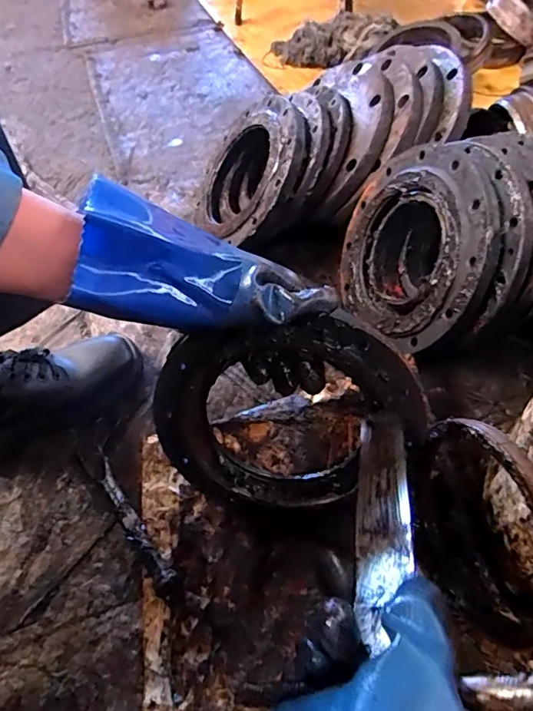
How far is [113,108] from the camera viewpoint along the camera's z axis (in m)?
1.081

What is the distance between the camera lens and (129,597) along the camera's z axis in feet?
1.617

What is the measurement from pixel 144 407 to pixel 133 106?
779mm

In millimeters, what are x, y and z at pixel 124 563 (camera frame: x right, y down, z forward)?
(-146, 213, 513)

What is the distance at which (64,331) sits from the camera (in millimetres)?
701

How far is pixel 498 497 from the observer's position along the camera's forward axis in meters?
0.456

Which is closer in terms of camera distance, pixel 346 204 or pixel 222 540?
pixel 222 540

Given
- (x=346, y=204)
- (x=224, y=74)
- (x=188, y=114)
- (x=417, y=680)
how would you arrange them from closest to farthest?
1. (x=417, y=680)
2. (x=346, y=204)
3. (x=188, y=114)
4. (x=224, y=74)

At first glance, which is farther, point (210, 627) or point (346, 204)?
point (346, 204)

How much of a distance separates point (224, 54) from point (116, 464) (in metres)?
1.085

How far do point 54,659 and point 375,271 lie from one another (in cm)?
54.2

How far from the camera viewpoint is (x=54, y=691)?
0.450m

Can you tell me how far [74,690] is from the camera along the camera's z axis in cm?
44.8

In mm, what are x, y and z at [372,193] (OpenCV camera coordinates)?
(135, -205, 635)

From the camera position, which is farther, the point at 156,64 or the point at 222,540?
the point at 156,64

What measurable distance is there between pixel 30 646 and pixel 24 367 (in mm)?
277

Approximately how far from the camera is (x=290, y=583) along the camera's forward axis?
18.34 inches

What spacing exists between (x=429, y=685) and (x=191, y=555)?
336 millimetres

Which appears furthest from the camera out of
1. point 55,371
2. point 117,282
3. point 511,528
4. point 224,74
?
point 224,74

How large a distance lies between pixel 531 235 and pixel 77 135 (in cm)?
91.0

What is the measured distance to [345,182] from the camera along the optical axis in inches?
25.84

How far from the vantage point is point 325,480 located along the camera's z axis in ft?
1.635

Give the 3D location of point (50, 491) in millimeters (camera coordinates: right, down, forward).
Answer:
(-245, 155, 567)
